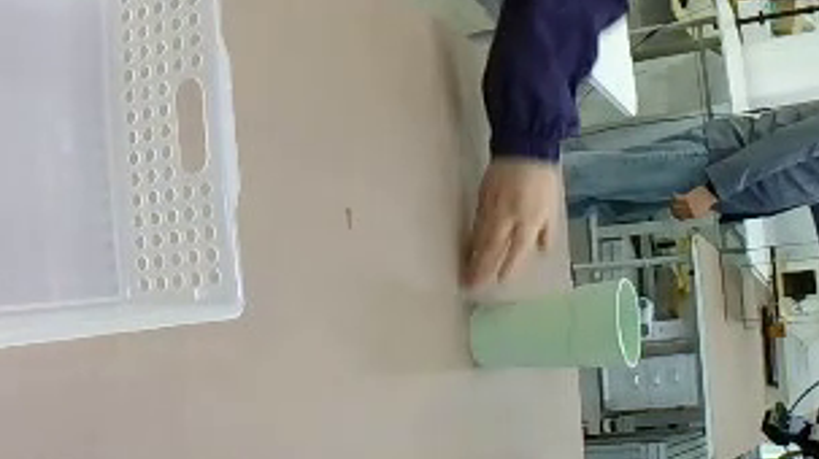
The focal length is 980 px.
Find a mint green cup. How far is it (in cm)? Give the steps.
Position in the image: (582, 328)
Opposite edges: (471, 322), (639, 322)
Size in pixels = 639 − 471 = 168 px
Actual size ≈ 16.1 cm
Distance = focal length × actual size ÷ size in pixels = 980 × 16.1 ÷ 168 = 93.9 cm
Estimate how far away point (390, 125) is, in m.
0.837
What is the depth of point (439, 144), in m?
0.917
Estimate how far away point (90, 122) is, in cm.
50.9
